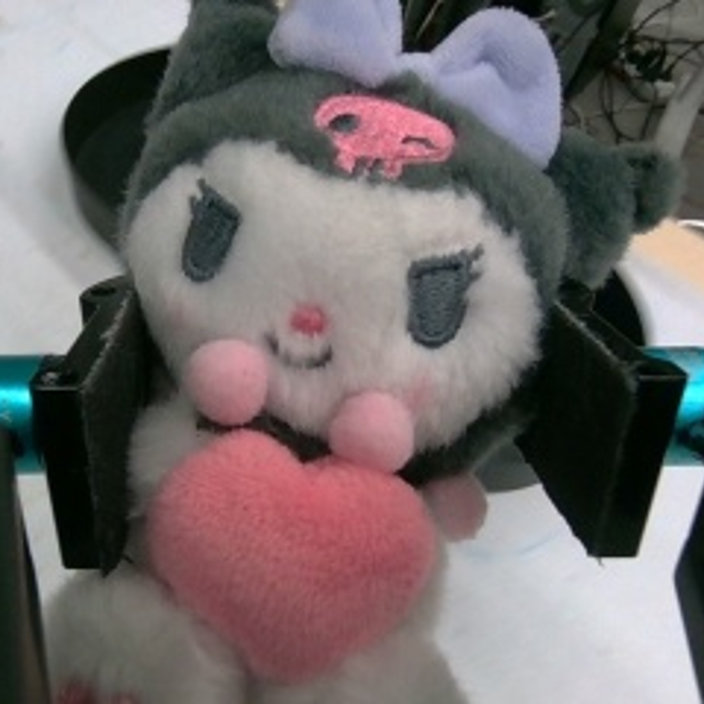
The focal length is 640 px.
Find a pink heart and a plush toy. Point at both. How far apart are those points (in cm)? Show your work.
Pink heart: pixel (288, 541), depth ≈ 7.8 cm
Plush toy: pixel (371, 206), depth ≈ 8.6 cm
Offset in the image plane ≈ 4.4 cm
Depth offset = 8.6 - 7.8 = 0.8 cm
Distance = √(offset in the image plane² + depth offset²) = √(4.4² + 0.8²) = 4.5 cm
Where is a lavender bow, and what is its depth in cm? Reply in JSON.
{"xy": [491, 68], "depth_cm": 9.8}
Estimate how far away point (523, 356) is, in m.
0.095
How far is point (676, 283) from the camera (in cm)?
32.9
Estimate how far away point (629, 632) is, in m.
0.222
